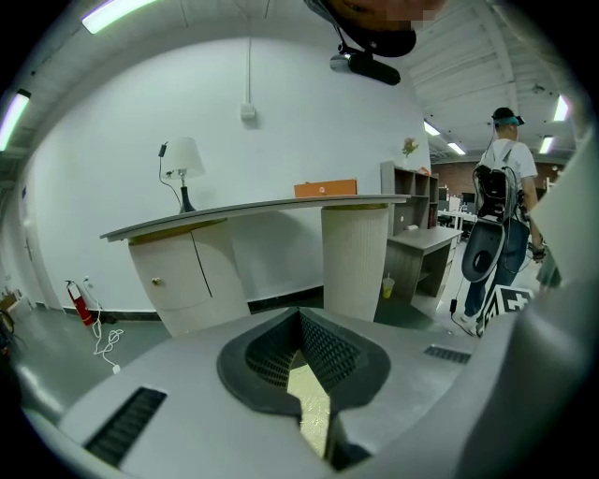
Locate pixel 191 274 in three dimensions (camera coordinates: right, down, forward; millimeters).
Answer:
(-317, 106, 355)

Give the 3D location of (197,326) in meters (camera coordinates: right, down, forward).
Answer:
(-0.346, 0.297, 0.376)

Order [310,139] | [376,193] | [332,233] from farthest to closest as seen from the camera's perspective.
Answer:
1. [376,193]
2. [310,139]
3. [332,233]

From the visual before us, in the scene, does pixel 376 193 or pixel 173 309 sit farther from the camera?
pixel 376 193

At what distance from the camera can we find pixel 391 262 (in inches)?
41.68

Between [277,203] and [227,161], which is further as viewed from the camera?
[227,161]

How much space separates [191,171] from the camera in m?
0.540

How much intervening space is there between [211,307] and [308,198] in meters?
0.466

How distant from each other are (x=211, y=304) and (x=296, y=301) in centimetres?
75.8

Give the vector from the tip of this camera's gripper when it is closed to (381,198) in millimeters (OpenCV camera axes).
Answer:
(237, -173, 268)

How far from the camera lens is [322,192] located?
517mm

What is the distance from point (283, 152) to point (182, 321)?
3.227 ft

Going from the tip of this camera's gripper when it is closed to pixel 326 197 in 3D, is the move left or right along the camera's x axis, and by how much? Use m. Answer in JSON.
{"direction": "right", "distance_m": 0.064}

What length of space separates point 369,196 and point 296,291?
88.0cm

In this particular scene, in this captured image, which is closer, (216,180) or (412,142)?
(216,180)

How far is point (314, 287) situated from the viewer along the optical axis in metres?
1.080

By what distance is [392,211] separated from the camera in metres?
0.989

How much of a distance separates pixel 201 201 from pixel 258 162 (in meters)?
0.420

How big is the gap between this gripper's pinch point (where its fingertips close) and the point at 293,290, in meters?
0.984

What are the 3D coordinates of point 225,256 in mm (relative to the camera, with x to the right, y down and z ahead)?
(-263, 64, 471)

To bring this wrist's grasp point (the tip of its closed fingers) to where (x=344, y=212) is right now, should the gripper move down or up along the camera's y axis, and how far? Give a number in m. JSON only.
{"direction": "up", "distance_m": 0.143}

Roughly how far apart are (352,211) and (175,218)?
49.8cm

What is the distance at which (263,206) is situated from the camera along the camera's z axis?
336 mm

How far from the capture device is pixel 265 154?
0.783 metres

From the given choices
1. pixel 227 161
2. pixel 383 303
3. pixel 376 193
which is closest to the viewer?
pixel 227 161

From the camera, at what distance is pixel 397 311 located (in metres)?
0.838

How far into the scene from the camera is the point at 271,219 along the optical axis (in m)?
0.863
